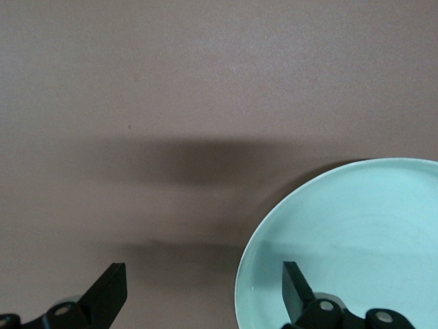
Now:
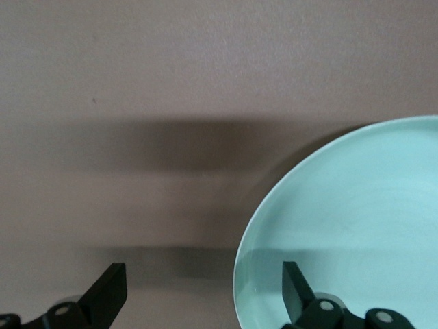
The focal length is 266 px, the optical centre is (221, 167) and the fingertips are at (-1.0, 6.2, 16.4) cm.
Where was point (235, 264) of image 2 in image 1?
[238, 269]
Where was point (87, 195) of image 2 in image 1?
[109, 202]
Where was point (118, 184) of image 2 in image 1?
[138, 194]
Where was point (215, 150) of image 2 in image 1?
[227, 172]
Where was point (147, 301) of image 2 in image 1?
[150, 297]
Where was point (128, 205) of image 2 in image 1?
[144, 212]
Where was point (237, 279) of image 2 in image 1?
[239, 281]
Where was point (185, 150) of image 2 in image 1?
[201, 170]
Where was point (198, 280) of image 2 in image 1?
[203, 280]
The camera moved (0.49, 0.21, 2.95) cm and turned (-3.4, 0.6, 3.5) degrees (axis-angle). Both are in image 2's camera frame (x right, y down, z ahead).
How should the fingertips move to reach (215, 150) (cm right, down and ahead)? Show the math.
Same point in image 1: (227, 172)
Lens distortion: small
Corrected for the turn = (227, 172) rotated by (3.4, -0.6, -3.5) degrees = (224, 156)
Parallax in x = 224 − 215 = 9 px, too small to triangulate
Estimated depth ≈ 14.5 cm
Right of the camera = (x − centre x) × depth ÷ focal length = (215 − 221) × 14.5 ÷ 266 = -0.3 cm
Down from the camera = (y − centre y) × depth ÷ focal length = (150 − 167) × 14.5 ÷ 266 = -0.9 cm
From the fingertips = (right, down, depth) − fingertips = (-0.3, -0.9, 14.5) − (-1.0, 6.2, 16.4) = (0.7, -7.1, -1.9) cm
Would the fingertips close on that exact spot? no
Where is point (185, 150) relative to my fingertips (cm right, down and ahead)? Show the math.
Same point in image 1: (201, 170)
Lens distortion: small
Corrected for the turn = (201, 170) rotated by (3.4, -0.6, -3.5) degrees = (198, 156)
Parallax in x = 198 − 185 = 13 px
Pixels from centre = 198 − 221 = -23 px
Depth = (focal length × move right − pixels from centre × move ahead) ÷ parallax = (266 × 0.49 − (-23) × 2.95) ÷ 13 = (130.34 − (-67.85)) ÷ 13 = 198.19 ÷ 13 = 15.2 cm
Right of the camera = (x − centre x) × depth ÷ focal length = (185 − 221) × 15.2 ÷ 266 = -2.1 cm
Down from the camera = (y − centre y) × depth ÷ focal length = (150 − 167) × 15.2 ÷ 266 = -1.0 cm
From the fingertips = (right, down, depth) − fingertips = (-2.1, -1.0, 15.2) − (-1.0, 6.2, 16.4) = (-1.1, -7.2, -1.2) cm
Would the fingertips close on that exact spot? no
